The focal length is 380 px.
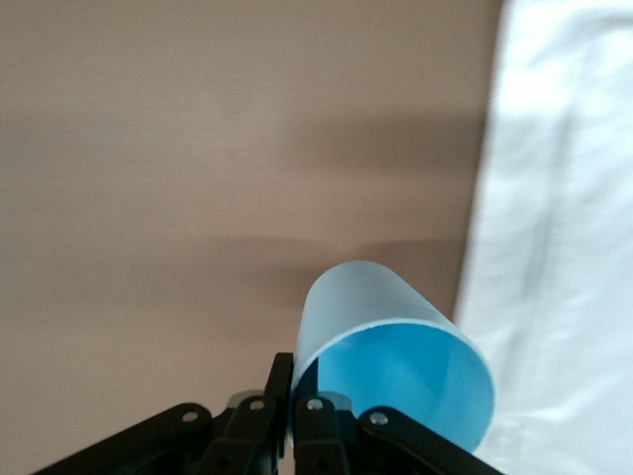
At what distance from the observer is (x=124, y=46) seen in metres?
0.222

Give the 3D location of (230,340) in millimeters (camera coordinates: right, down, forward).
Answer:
(-62, 69, 268)

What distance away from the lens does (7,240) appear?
256mm

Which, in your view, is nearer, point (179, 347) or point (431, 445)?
point (431, 445)

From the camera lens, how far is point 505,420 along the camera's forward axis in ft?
0.888

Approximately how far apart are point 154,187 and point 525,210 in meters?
0.232

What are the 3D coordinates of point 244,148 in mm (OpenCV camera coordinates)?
(-46, -57, 234)

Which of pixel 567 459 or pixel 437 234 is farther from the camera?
pixel 567 459

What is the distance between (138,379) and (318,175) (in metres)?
0.199

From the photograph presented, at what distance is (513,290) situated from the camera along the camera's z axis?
0.812 ft

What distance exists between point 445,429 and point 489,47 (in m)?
0.200

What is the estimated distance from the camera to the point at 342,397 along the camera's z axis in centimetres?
13.1

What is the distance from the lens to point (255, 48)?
0.718 ft

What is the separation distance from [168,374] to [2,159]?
17.8 centimetres

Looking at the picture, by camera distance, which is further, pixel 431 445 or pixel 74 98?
pixel 74 98

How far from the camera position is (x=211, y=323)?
0.265 meters

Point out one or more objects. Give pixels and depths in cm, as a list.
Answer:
- cup [396, 346]: 21.5 cm

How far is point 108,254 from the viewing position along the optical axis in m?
0.256
